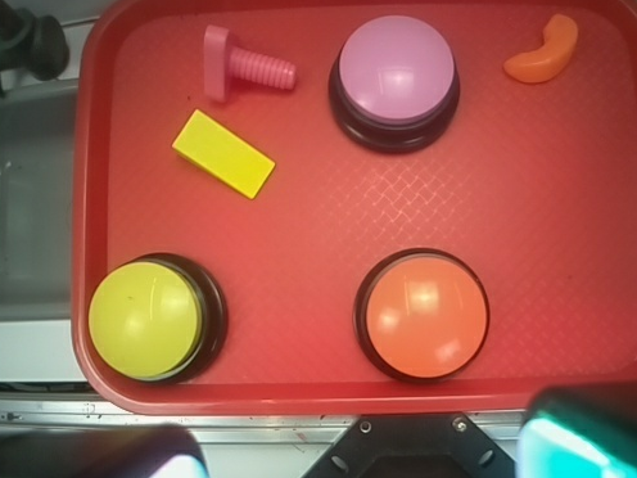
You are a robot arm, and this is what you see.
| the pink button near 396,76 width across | 7.1cm |
